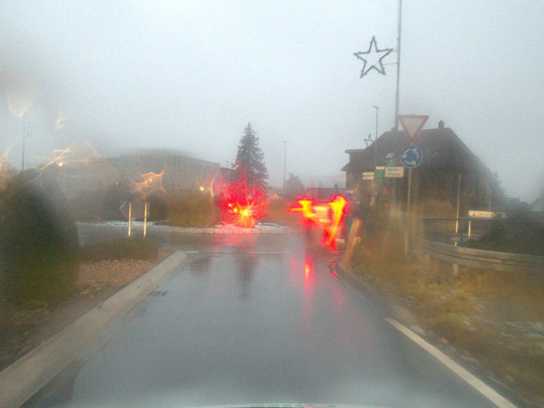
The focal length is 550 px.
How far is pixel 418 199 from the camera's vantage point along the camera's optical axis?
44.3 m

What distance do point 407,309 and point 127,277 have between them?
4.86 meters

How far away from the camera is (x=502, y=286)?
28.5 feet

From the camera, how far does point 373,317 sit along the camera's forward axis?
7591mm

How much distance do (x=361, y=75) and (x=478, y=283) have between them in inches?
381

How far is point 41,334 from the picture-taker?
18.3ft

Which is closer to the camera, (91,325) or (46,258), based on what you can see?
(91,325)

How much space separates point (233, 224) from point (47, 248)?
1842cm

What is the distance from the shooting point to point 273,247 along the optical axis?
99.9ft

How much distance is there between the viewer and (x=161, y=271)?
1090 cm

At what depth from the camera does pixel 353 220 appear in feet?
69.1

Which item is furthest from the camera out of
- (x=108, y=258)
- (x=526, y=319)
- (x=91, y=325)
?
(x=108, y=258)

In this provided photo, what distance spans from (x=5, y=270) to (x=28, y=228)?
22.4 inches

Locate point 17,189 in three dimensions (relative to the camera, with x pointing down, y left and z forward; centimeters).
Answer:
(-17, 323, 694)

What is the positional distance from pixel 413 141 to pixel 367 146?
1.25 metres

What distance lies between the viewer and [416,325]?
7.34 meters

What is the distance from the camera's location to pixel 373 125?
15.0m

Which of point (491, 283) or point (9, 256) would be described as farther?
point (491, 283)

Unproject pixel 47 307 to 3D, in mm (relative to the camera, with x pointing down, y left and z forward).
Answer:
(1227, 2805, 6832)

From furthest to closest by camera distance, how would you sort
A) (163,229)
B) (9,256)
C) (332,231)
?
(163,229) > (332,231) > (9,256)

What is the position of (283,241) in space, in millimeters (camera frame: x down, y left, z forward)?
(1967, -641, 30269)

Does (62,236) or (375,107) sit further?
(375,107)

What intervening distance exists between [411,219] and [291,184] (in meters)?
25.8
